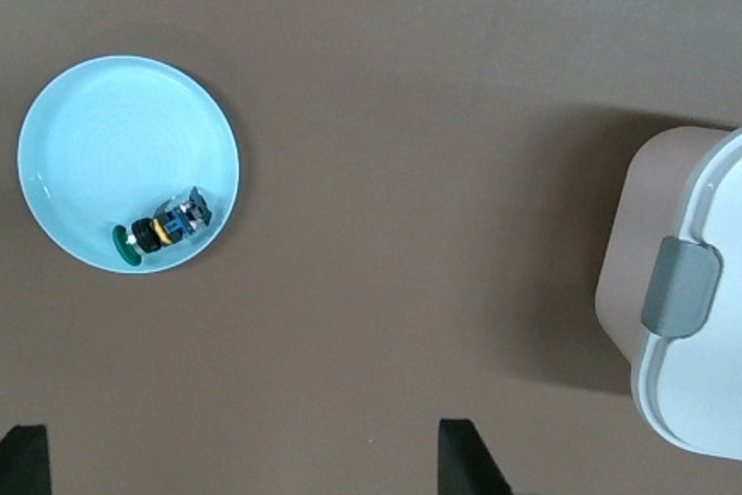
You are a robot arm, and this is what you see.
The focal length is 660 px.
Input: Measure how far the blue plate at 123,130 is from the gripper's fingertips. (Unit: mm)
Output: About 430 millimetres.
